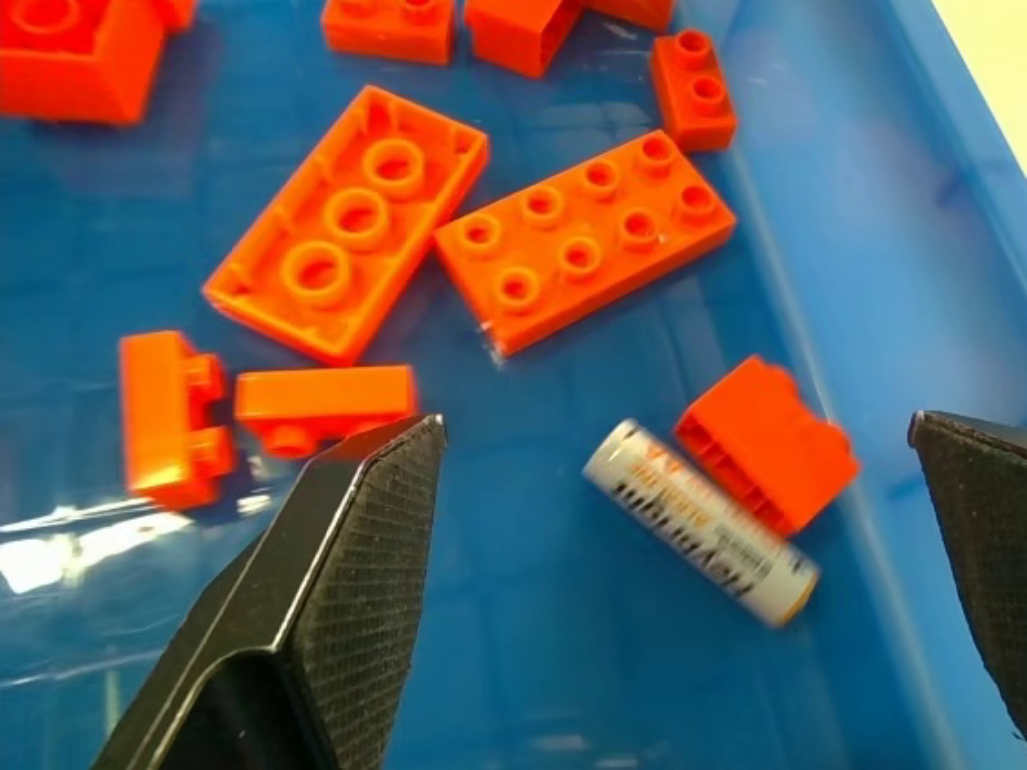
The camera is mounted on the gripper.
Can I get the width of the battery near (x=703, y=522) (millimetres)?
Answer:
around 14 millimeters
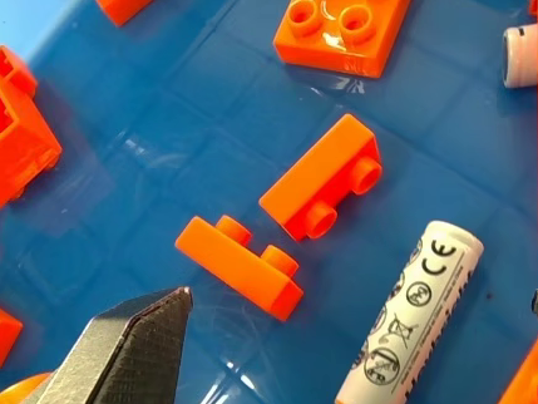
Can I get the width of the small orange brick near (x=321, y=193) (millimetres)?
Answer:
around 16 millimeters
